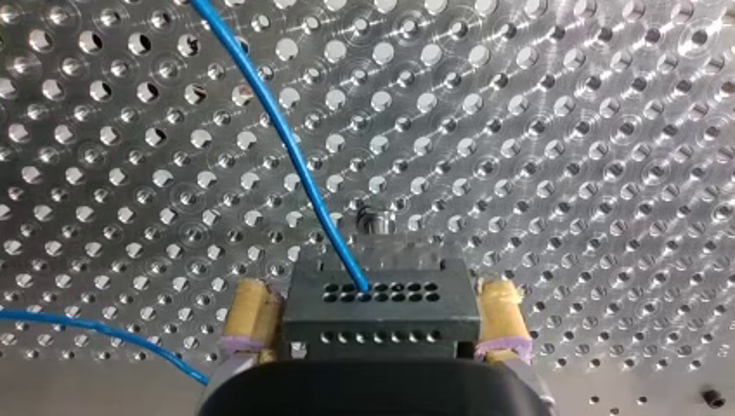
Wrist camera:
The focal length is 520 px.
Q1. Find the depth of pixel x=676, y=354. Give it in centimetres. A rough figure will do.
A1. around 30cm

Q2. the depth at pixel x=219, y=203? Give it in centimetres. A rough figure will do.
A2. around 25cm

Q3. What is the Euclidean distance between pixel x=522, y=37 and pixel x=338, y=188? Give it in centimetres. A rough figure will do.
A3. around 10cm

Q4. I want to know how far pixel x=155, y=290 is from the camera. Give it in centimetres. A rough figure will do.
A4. around 27cm

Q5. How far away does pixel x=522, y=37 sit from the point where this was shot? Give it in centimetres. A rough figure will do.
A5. around 21cm

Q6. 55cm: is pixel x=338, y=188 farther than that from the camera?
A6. nope

